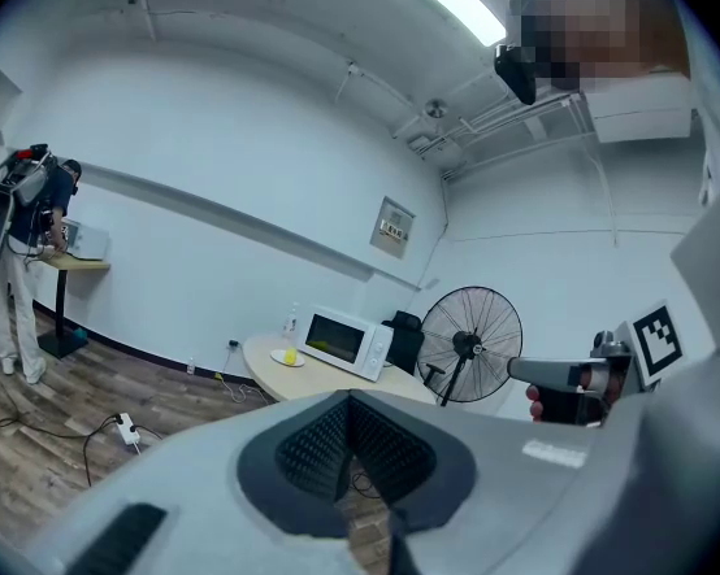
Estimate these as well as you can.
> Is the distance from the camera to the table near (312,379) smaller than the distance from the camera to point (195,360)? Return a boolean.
True
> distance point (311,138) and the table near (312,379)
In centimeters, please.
About 197.9 centimeters.
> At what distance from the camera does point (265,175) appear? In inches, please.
About 55.3 inches.
